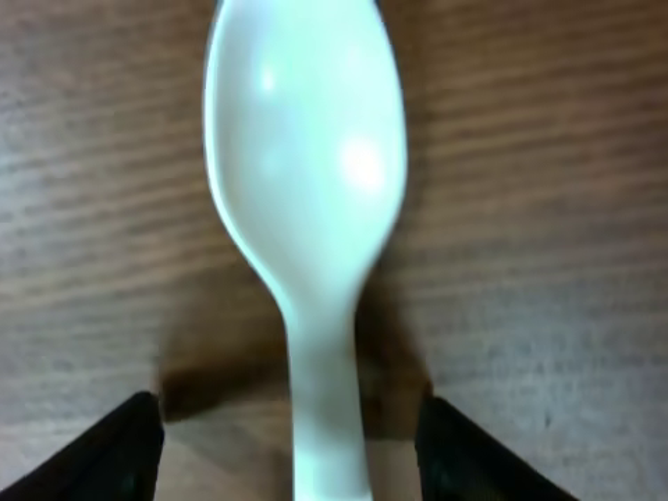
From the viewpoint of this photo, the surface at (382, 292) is 9 cm away.
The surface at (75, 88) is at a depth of 8 cm.
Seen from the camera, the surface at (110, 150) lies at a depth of 8 cm.
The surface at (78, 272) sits 9 cm from the camera.
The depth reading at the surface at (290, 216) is 8 cm.
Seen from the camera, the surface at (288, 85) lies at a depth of 8 cm.
